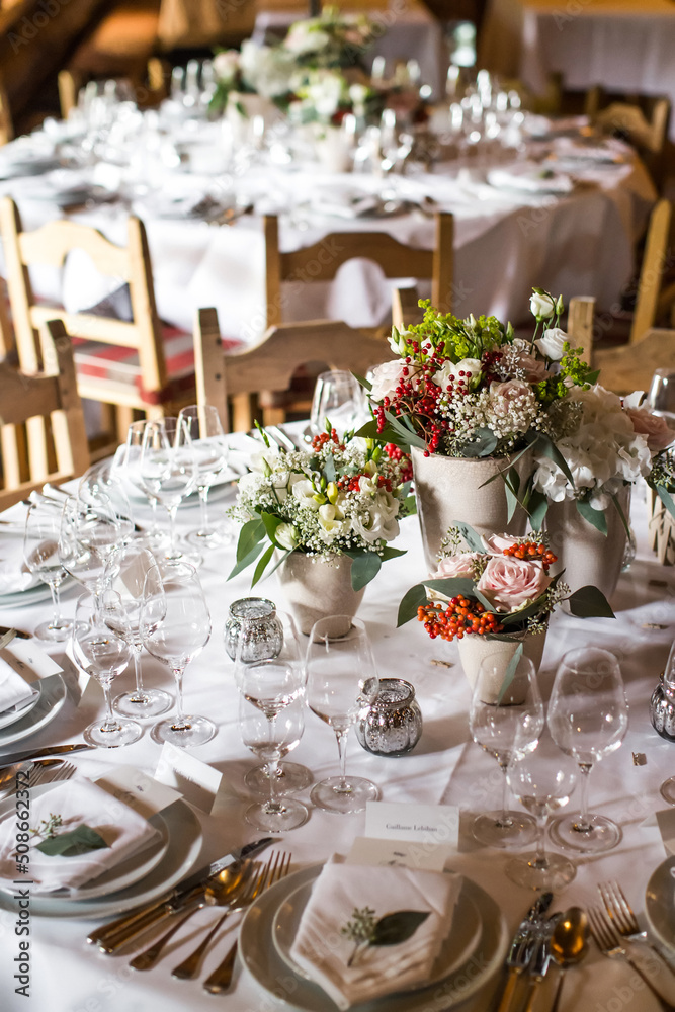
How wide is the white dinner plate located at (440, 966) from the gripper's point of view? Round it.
0.2 m
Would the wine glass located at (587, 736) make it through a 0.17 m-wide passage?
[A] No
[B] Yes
B
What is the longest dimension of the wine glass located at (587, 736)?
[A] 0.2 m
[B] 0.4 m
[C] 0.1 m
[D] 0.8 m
A
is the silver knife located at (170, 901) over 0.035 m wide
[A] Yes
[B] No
B
